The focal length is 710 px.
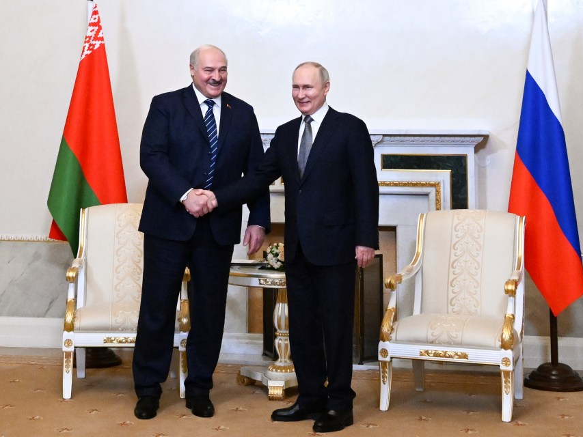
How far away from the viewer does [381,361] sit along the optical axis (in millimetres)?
3640

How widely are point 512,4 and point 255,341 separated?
2.96m

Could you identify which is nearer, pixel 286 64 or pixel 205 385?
pixel 205 385

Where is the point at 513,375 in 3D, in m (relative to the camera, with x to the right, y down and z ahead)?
(1.08, 0.77, 3.45)

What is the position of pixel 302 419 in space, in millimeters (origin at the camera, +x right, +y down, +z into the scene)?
(53, 970, 3423)

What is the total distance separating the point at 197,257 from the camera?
3.53m

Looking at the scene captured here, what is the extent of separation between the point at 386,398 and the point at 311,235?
1.01m

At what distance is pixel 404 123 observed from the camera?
497cm

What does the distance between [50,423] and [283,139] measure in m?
1.74

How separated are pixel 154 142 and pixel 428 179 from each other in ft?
6.79

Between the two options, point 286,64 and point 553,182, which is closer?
point 553,182

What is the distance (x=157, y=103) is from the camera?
354 cm

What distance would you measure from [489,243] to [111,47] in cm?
316

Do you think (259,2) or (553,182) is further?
(259,2)

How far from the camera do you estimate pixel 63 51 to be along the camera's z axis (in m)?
5.49

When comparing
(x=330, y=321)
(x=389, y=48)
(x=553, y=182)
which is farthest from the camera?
(x=389, y=48)

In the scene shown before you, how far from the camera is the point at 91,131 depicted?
4.89m

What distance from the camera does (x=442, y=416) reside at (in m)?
3.52

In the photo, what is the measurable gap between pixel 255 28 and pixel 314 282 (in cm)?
254

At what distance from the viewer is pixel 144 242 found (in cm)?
353

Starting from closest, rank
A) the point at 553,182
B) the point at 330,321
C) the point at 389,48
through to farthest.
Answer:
the point at 330,321 → the point at 553,182 → the point at 389,48

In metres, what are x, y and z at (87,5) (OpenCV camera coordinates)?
(-1.43, -1.49, 5.01)

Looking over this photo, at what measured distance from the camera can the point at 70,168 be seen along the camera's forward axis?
4.79m
